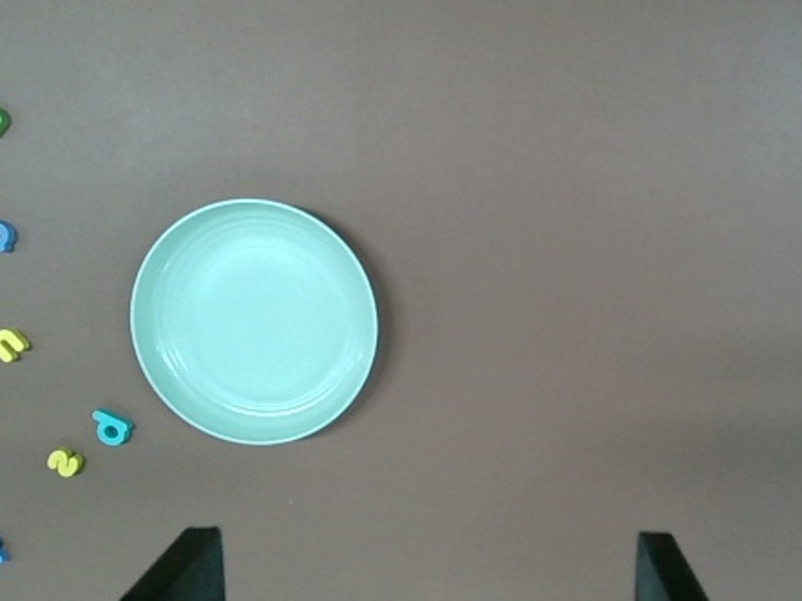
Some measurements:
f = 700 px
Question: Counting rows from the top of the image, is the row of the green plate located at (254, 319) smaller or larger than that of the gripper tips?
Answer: smaller

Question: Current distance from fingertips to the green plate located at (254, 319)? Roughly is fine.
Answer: 18in

